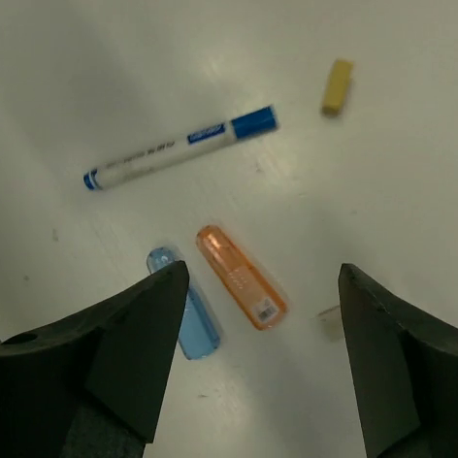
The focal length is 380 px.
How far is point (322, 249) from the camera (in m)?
0.279
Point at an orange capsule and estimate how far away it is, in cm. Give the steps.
Location: (255, 297)
Edge pixels: (202, 230), (277, 324)
Span in the image = √((277 − 202)² + (324 − 230)²) = 120 px
True span ≈ 8.6 cm
Depth = focal length × true span ÷ span in the image = 380 × 8.6 ÷ 120 = 27.2 cm
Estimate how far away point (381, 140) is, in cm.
27.4
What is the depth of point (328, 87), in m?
0.253
